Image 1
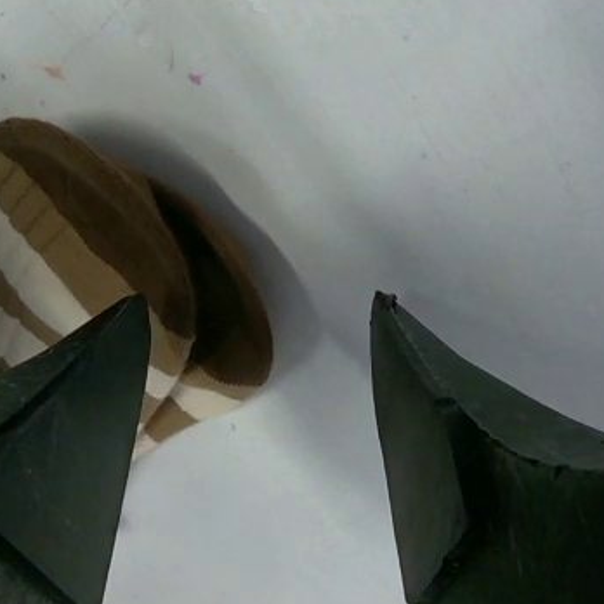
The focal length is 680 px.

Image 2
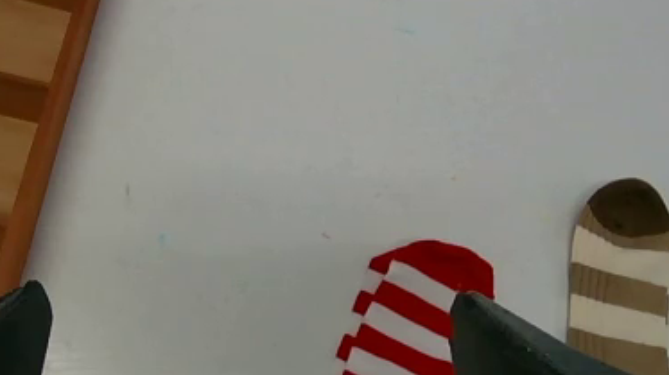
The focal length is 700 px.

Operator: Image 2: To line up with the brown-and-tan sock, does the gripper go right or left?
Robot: right
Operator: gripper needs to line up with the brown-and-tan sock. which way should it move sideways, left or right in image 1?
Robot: left
